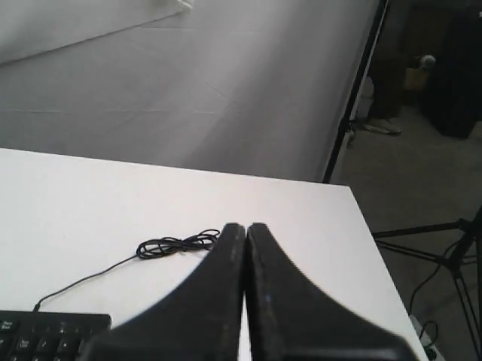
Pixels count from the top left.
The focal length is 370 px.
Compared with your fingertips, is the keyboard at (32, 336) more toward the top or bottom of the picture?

The keyboard at (32, 336) is nearer the bottom of the picture than the fingertips.

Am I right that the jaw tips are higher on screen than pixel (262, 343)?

Yes.

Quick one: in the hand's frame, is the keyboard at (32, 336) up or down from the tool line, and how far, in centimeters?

A correction of 21.2 centimeters down.

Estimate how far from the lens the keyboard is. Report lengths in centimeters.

That's 36.7 centimeters.

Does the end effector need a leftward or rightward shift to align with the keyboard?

Left!

